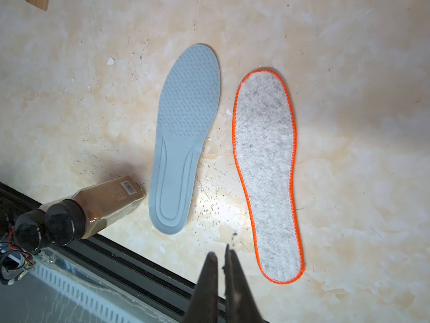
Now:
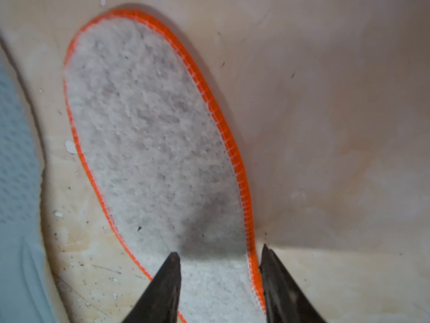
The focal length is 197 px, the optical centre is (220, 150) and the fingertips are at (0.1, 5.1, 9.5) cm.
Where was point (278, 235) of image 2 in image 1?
[306, 169]
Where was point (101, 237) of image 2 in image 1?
[223, 154]
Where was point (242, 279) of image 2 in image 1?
[284, 185]
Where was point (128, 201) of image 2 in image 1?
[246, 136]
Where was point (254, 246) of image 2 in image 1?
[293, 170]
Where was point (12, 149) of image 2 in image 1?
[207, 107]
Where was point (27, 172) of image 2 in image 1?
[208, 117]
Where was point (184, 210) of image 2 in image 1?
[268, 144]
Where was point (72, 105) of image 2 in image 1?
[237, 96]
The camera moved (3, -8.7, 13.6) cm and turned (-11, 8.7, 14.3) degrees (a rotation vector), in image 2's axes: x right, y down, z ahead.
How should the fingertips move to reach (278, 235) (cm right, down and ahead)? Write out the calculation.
Same point in image 1: (306, 169)
Lens distortion: small
With the camera's turn undone = (306, 169) rotated by (11, -8.7, -14.3) degrees = (270, 114)
Disparity in y = 114 - 235 = -121 px
Pixels from centre = 114 - 150 = -36 px
Depth = (focal length · move down - pixels from centre · move ahead) / disparity = (197 · (-8.7) - (-36) · 13.6) / (-121) = (-1713.9 - (-489.6)) / (-121) = -1224.3 / (-121) = 10.1 cm
Right of the camera ≈ 3.0 cm
Down from the camera ≈ 4.1 cm
From the fingertips = (right, down, depth) - fingertips = (3.0, 4.1, 10.1) - (0.1, 5.1, 9.5) = (2.9, -1.0, 0.6) cm
Would the fingertips close on that exact spot? maybe
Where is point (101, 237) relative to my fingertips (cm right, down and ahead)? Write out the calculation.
Same point in image 1: (223, 154)
Lens distortion: small
With the camera's turn undone = (223, 154) rotated by (11, -8.7, -14.3) degrees = (189, 119)
Disparity in y = 119 - 237 = -118 px
Pixels from centre = 119 - 150 = -31 px
Depth = (focal length · move down - pixels from centre · move ahead) / disparity = (197 · (-8.7) - (-31) · 13.6) / (-118) = (-1713.9 - (-421.6)) / (-118) = -1292.3 / (-118) = 11.0 cm
Right of the camera ≈ -6.7 cm
Down from the camera ≈ 4.5 cm
From the fingertips = (right, down, depth) - fingertips = (-6.7, 4.5, 11.0) - (0.1, 5.1, 9.5) = (-6.8, -0.6, 1.5) cm
Would the fingertips close on that exact spot? no
